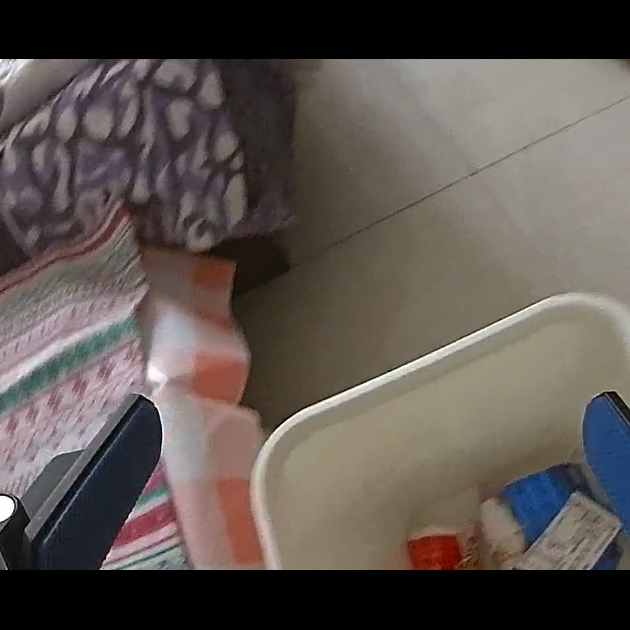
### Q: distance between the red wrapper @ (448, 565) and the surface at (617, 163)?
~0.531 meters

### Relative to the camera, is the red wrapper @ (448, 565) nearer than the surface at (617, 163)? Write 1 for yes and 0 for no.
1

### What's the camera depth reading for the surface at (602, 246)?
~0.538 meters

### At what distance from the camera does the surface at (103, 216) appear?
~0.494 meters

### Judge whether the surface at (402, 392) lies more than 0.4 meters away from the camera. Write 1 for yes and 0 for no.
0

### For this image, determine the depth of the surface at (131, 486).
~0.098 meters

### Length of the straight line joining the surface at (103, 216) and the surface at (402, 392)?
~0.367 meters

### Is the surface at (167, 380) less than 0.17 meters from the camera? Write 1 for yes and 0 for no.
0

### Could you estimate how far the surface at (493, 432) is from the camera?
~0.315 meters

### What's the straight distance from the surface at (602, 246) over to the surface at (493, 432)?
~0.349 meters

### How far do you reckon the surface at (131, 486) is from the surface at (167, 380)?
~0.256 meters

